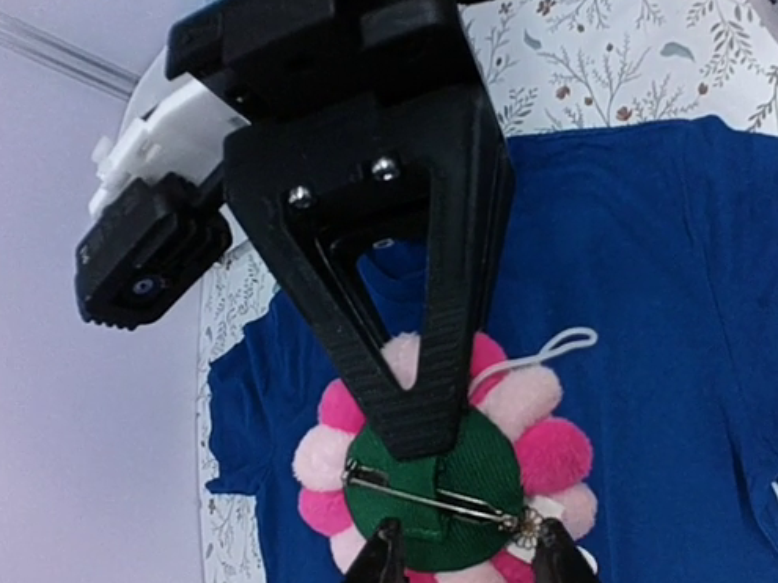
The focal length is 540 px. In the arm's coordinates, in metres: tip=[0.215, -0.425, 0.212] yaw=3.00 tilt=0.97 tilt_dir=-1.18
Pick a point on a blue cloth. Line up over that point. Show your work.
Blue cloth: pixel (772, 286)
Spot straight below the gripper: (510, 534)
Offset right in the picture ≈ 0.047 m
Offset up in the picture ≈ 0.094 m
Picture right, in the arm's axes = (cos(yaw), sin(yaw)) = (cos(3.00), sin(3.00)) = (-0.990, 0.141)
Picture up, in the arm's axes = (-sin(yaw), cos(yaw)) = (-0.141, -0.990)
Move = offset right · picture right + offset up · picture up = 0.047 · (-0.990, 0.141) + 0.094 · (-0.141, -0.990) = (-0.060, -0.086) m
Target = tip + move = (0.215, -0.425) + (-0.060, -0.086) = (0.155, -0.511) m
Distance to move = √((-0.060)² + (-0.086)²) = 0.105 m
Lined up to begin with (within 0.02 m)? 0.105 ≥ 0.02, so no
